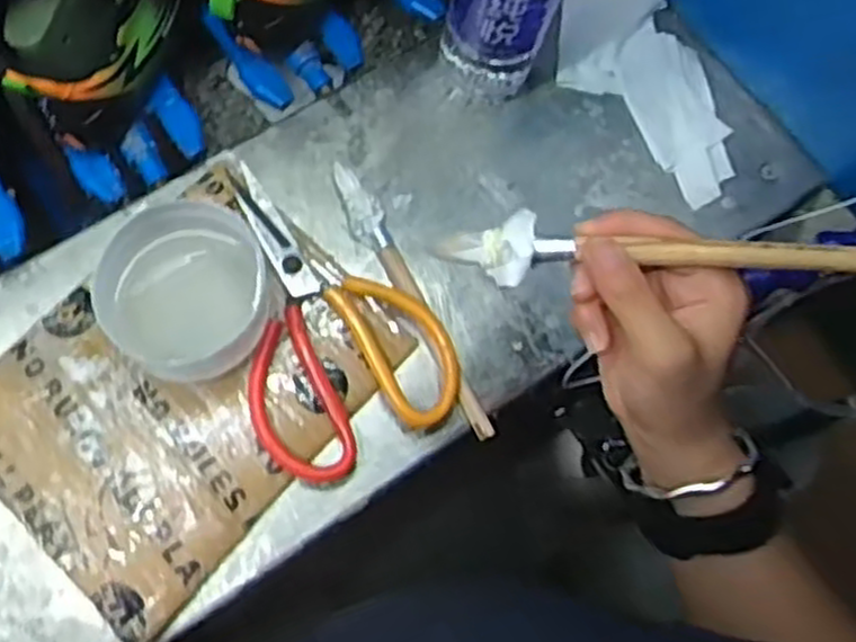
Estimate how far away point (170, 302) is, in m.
0.459
